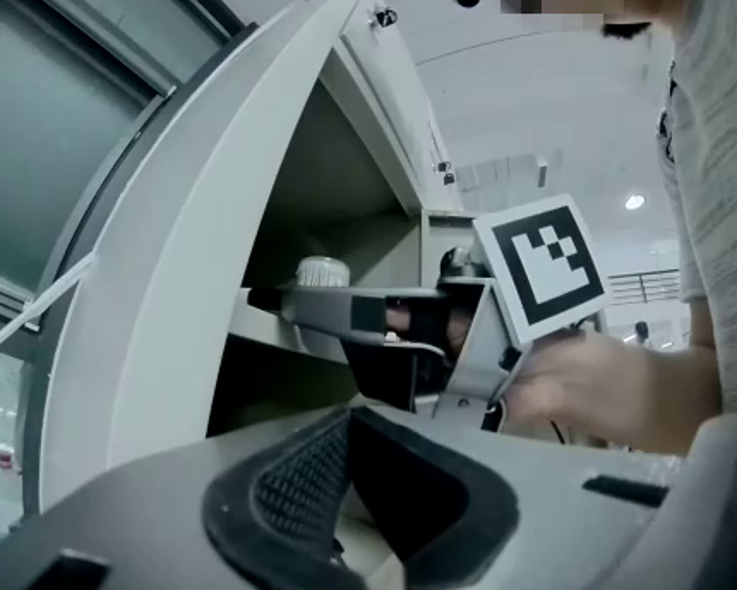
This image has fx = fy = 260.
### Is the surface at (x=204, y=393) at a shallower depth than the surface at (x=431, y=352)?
yes

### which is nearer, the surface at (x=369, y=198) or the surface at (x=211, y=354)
the surface at (x=211, y=354)

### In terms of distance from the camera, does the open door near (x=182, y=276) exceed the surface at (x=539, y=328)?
no

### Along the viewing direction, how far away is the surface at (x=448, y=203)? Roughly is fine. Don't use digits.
five hundred thirty-eight millimetres

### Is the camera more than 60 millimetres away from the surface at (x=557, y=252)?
yes

